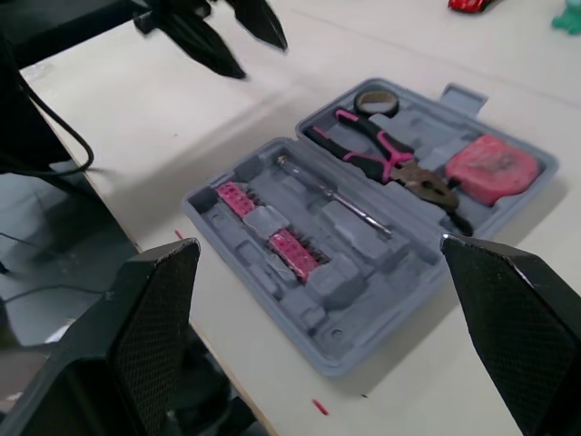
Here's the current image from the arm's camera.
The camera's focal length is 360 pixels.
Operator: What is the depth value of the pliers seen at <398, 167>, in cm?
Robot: 30.3 cm
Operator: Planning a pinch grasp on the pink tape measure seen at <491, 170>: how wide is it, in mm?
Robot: 57 mm
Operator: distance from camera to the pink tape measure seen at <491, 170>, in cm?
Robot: 27.1 cm
